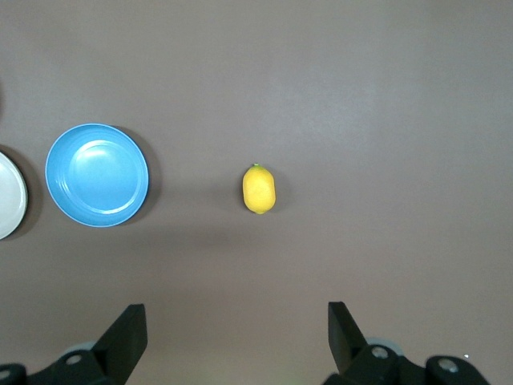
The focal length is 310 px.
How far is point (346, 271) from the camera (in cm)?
62.6
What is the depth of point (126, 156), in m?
0.59
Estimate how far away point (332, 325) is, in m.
0.14
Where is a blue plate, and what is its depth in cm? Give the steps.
Position in the image: (97, 168)
Edge pixels: (97, 123), (97, 226)
Span in the image = 226 - 123 = 103 px
True span ≈ 19.7 cm
Depth = focal length × true span / span in the image = 310 × 19.7 / 103 = 59.3 cm
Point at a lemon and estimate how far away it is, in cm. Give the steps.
Position in the image: (259, 192)
Edge pixels: (259, 164), (259, 213)
Span in the image = 213 - 164 = 49 px
True span ≈ 8.8 cm
Depth = focal length × true span / span in the image = 310 × 8.8 / 49 = 55.7 cm
